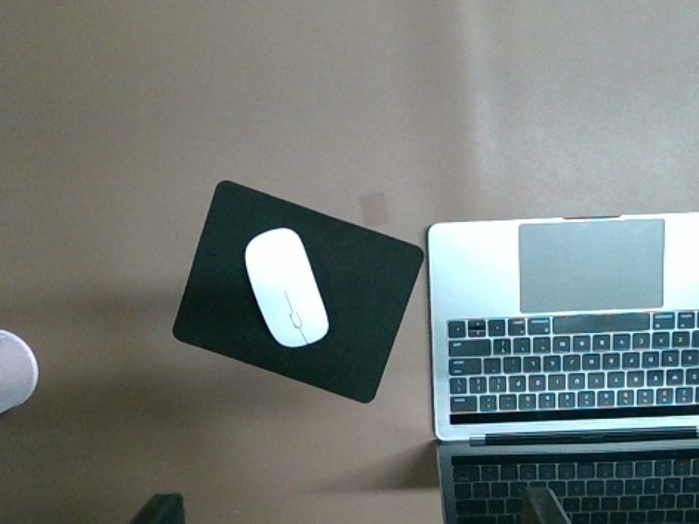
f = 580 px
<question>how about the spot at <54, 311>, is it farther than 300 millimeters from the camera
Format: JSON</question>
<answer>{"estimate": true}</answer>
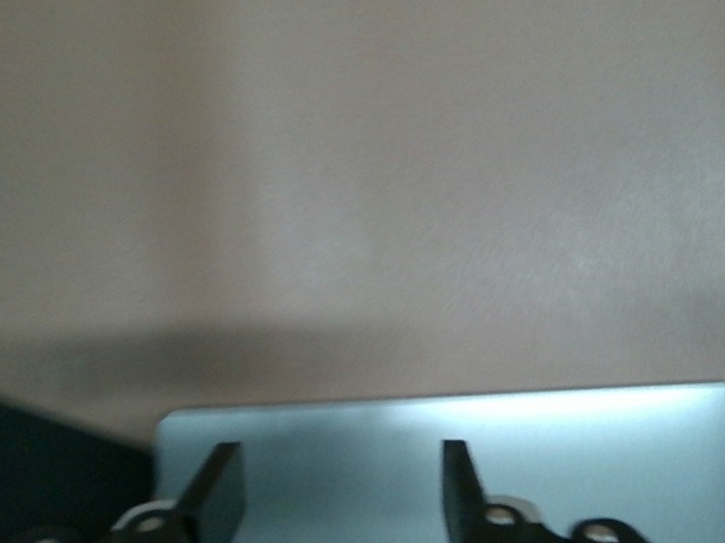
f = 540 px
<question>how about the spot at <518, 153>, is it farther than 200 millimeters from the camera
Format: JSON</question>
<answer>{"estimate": true}</answer>
